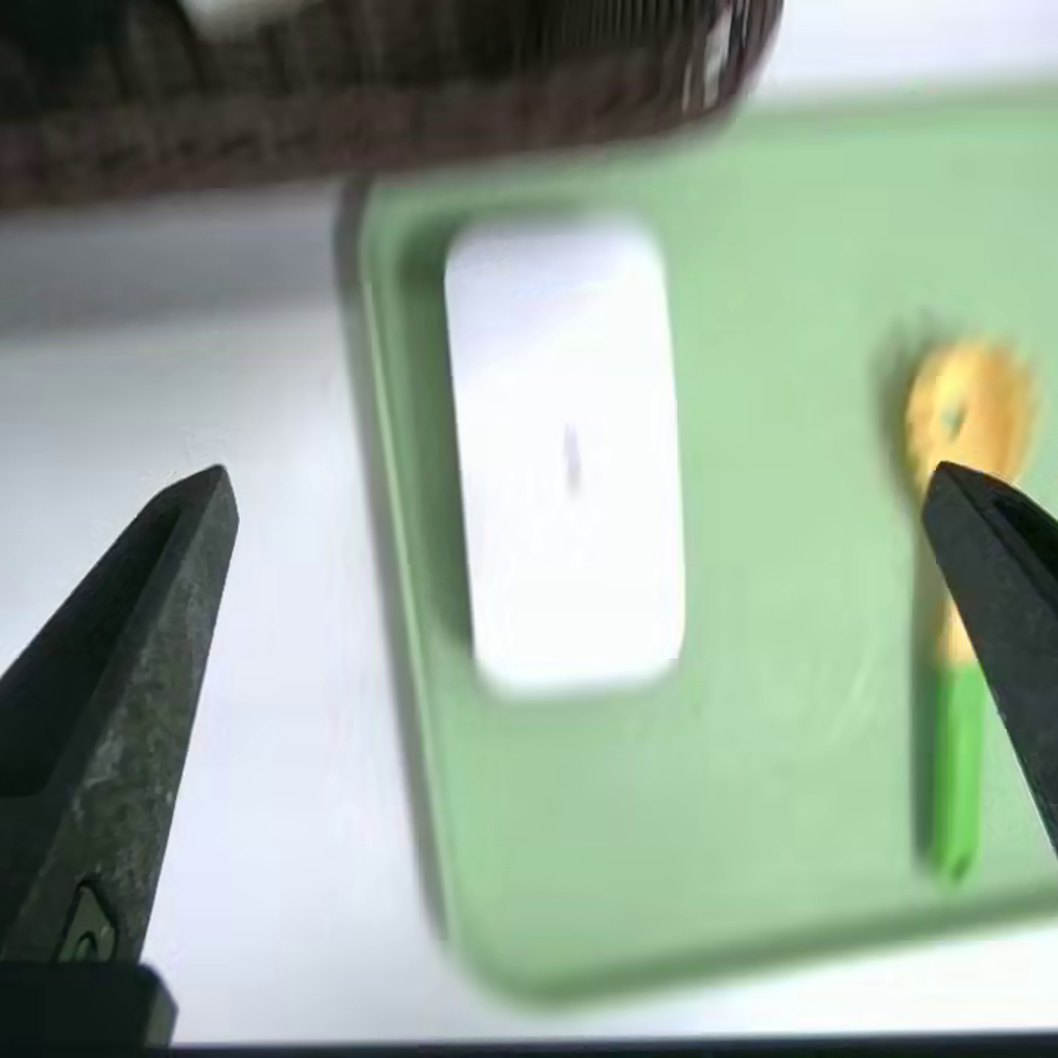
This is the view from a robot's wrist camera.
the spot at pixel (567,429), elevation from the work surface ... 3.5 cm.
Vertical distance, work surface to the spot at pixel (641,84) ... 9.4 cm.
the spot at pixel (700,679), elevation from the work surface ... 0.0 cm.
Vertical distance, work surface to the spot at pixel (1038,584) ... 20.1 cm.
